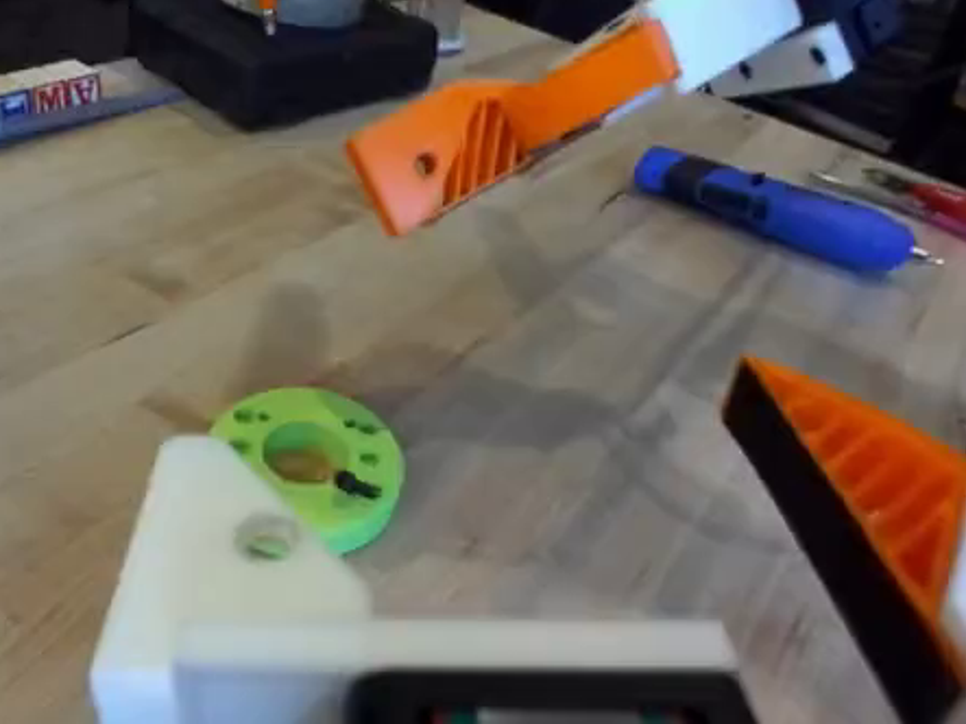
**Please check if the blue screwdriver seen at x=766, y=206's width goes beyond 9 cm. (Y/N)**
N

